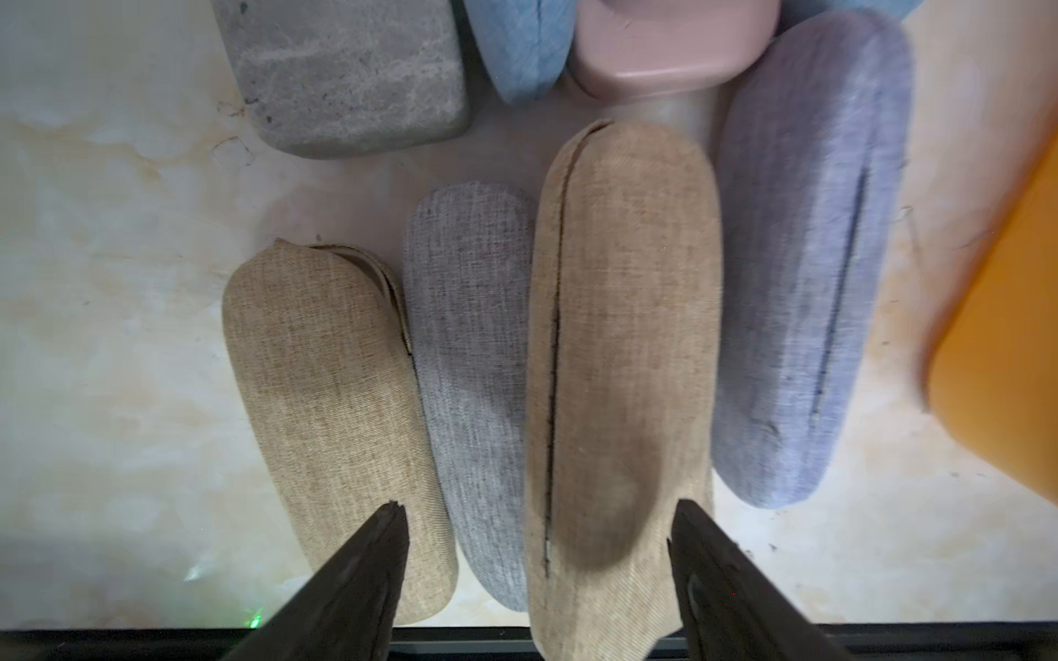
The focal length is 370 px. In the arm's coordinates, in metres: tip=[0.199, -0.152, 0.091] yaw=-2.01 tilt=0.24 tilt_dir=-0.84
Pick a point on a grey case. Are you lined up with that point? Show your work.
Grey case: at (347, 70)
Going straight down, the gripper lands at: (529, 512)
Offset right in the image: about -0.048 m
Offset up in the image: about 0.111 m
Image right, in the arm's axes = (cos(yaw), sin(yaw)) = (cos(-2.01), sin(-2.01)) = (-0.425, -0.905)
Image up, in the arm's axes = (-sin(yaw), cos(yaw)) = (0.905, -0.425)
Move = offset right * image right + offset up * image up = -0.048 * (-0.425, -0.905) + 0.111 * (0.905, -0.425) = (0.121, -0.004) m
Target = tip + move = (0.199, -0.152) + (0.121, -0.004) = (0.320, -0.156) m
Distance to move = sqrt(0.121^2 + (-0.004)^2) = 0.121 m
Lined up (within 0.02 m)? 0.121 >= 0.02, so no
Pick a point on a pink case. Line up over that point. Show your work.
Pink case: at (648, 47)
Going straight down, the gripper lands at: (529, 512)
Offset right in the image: about 0.039 m
Offset up in the image: about 0.120 m
Image right, in the arm's axes = (cos(yaw), sin(yaw)) = (cos(-2.01), sin(-2.01)) = (-0.425, -0.905)
Image up, in the arm's axes = (-sin(yaw), cos(yaw)) = (0.905, -0.425)
Move = offset right * image right + offset up * image up = 0.039 * (-0.425, -0.905) + 0.120 * (0.905, -0.425) = (0.092, -0.086) m
Target = tip + move = (0.199, -0.152) + (0.092, -0.086) = (0.291, -0.238) m
Distance to move = sqrt(0.092^2 + (-0.086)^2) = 0.126 m
Already lined up (within 0.02 m)? 0.126 >= 0.02, so no
